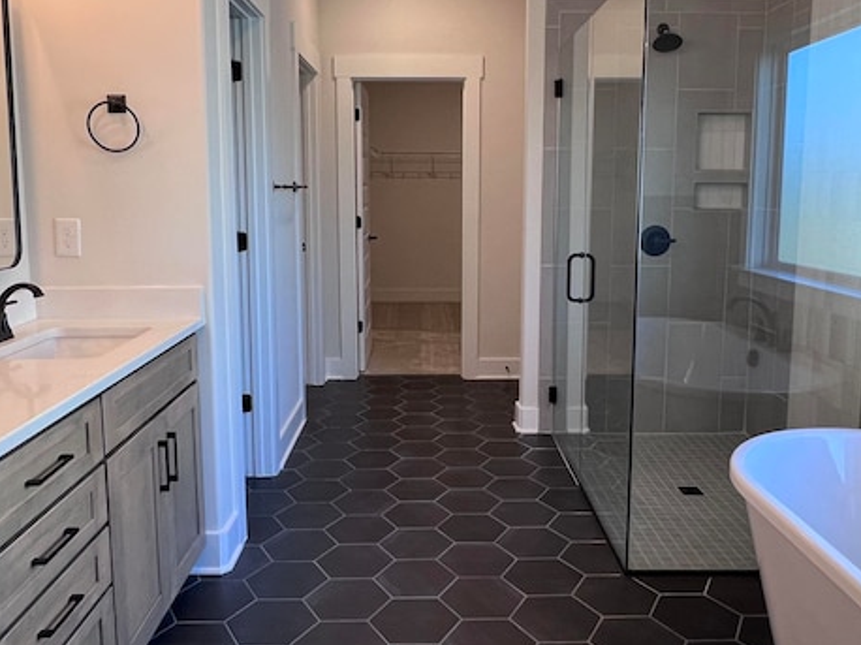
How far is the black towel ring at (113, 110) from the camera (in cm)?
225.6
